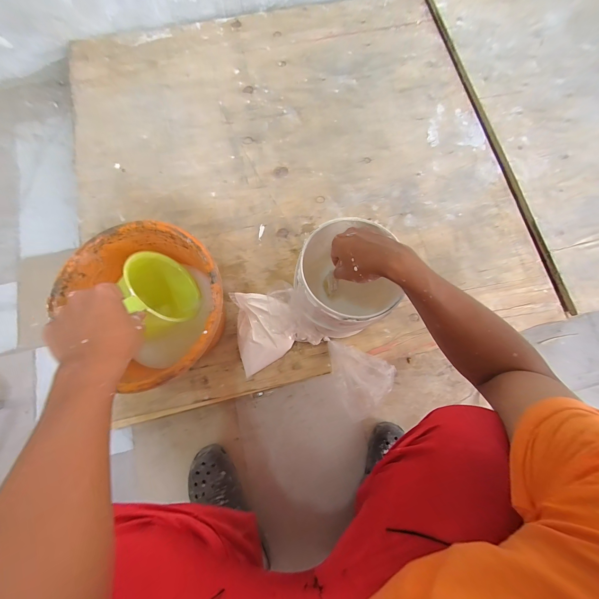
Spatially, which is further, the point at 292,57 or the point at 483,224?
the point at 292,57

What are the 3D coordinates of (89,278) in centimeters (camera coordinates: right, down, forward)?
(-37.7, -3.7, 48.8)

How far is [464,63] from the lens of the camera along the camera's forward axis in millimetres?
762

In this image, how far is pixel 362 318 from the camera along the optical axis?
422 mm

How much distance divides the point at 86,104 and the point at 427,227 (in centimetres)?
96.0

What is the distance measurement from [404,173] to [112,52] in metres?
0.879

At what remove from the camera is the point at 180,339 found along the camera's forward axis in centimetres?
56.9

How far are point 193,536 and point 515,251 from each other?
79.9 cm

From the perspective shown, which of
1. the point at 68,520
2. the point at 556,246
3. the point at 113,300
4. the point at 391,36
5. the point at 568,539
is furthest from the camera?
the point at 391,36

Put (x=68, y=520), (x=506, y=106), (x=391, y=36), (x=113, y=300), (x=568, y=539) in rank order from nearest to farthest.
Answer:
(x=568, y=539), (x=68, y=520), (x=113, y=300), (x=506, y=106), (x=391, y=36)

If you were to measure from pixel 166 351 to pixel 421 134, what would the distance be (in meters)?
0.829

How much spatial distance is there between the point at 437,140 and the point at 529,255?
36.5 cm

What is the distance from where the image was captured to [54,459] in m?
0.214

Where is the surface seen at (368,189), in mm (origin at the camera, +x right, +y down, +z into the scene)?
(173, -277, 685)

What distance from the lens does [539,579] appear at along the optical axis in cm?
17.4

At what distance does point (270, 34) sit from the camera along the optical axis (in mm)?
794

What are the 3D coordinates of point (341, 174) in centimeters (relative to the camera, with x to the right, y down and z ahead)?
(10.7, -32.0, 69.5)

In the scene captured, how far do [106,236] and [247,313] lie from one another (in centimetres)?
28.3

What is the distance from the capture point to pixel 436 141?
712 millimetres

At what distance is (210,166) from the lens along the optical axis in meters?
0.700

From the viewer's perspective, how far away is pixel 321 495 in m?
0.607

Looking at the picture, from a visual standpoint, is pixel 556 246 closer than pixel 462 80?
Yes

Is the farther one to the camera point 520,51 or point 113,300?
point 520,51
